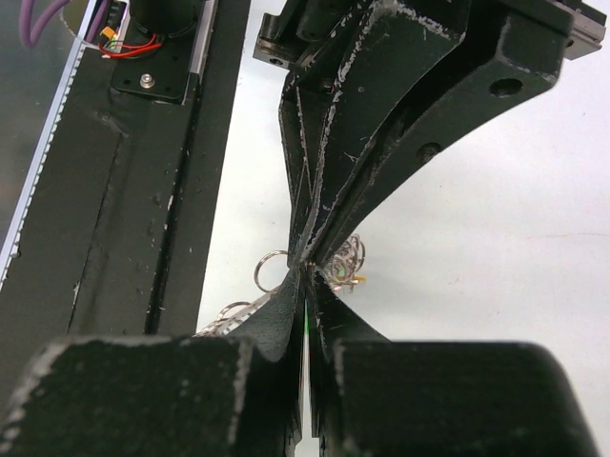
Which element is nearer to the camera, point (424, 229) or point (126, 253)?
point (126, 253)

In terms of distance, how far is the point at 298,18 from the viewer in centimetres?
13.8

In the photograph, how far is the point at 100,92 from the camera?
36.9 cm

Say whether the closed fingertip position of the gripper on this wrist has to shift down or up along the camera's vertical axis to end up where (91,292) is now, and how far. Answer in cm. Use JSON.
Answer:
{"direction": "down", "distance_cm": 3.6}

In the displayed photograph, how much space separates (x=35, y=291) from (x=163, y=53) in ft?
0.870

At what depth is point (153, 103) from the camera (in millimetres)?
377

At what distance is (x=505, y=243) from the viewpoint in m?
0.417

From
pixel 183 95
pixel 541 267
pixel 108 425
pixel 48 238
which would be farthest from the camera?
pixel 541 267

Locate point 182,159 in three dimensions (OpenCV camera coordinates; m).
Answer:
(-0.125, -0.071, 0.368)

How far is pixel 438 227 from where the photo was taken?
0.406 m

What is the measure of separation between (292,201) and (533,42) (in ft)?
0.362

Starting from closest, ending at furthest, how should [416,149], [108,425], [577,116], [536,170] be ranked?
[108,425]
[416,149]
[536,170]
[577,116]

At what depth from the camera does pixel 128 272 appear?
325 millimetres

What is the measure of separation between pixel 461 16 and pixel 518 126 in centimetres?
45.5

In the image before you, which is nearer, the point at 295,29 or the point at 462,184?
the point at 295,29

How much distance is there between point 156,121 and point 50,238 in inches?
5.75

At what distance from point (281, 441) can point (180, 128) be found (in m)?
0.360

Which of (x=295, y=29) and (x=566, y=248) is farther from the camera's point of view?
(x=566, y=248)

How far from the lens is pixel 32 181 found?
33.2cm

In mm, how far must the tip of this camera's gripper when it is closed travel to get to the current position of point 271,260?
211

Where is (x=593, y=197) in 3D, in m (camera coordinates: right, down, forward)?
(0.357, -0.042, 0.463)

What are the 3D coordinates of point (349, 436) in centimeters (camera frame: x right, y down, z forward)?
(0.3, 1.7, 3.1)

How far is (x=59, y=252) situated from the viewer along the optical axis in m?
0.318

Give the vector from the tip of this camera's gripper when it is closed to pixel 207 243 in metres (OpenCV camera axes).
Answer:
(-0.095, -0.005, 0.201)

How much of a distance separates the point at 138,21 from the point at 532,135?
480mm

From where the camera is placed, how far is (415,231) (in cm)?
39.8

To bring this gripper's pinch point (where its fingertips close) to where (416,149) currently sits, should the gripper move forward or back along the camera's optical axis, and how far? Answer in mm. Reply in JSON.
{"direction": "back", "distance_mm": 23}
